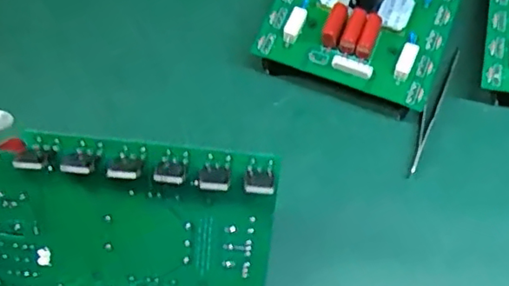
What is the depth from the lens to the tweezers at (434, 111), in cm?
42.4
